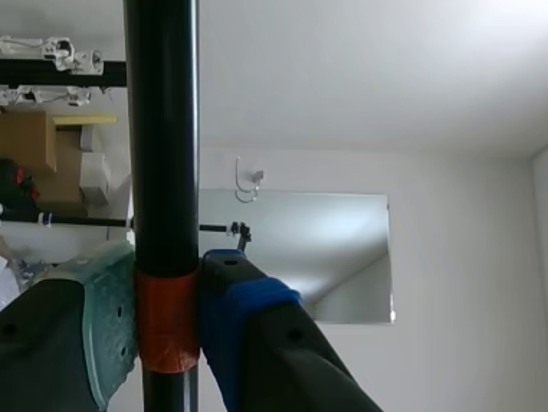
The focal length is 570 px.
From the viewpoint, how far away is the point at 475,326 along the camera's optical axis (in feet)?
9.16

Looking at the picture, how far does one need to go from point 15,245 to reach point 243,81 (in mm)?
1171

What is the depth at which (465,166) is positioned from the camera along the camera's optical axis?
9.862ft

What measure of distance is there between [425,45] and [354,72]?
29.2 cm

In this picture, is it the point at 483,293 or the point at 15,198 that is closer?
the point at 15,198

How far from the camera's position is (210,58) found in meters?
2.19

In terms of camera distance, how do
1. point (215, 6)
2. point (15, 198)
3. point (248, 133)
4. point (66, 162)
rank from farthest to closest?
point (248, 133) → point (66, 162) → point (15, 198) → point (215, 6)

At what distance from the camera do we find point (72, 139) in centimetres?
257.1

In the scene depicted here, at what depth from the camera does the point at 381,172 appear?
2.98 m

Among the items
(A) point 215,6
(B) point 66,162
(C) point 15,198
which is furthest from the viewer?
(B) point 66,162

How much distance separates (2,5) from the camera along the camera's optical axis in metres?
1.81

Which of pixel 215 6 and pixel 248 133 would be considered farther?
pixel 248 133

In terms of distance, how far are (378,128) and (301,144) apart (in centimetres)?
40.8

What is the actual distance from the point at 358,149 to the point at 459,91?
2.199 ft

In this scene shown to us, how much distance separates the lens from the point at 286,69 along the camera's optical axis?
7.417 feet

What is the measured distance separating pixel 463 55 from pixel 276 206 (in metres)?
1.18

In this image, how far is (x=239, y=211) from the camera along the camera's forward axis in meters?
2.94

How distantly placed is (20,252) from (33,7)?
40.97 inches

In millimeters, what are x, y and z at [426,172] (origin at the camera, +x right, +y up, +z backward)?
(775, 168, -2992)

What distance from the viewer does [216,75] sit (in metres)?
2.31

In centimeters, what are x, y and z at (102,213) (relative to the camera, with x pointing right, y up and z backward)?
(-85.1, -3.9, -274.3)

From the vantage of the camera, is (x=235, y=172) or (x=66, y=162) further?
(x=235, y=172)

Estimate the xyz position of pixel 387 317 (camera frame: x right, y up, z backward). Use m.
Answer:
(0.562, -0.559, -2.837)
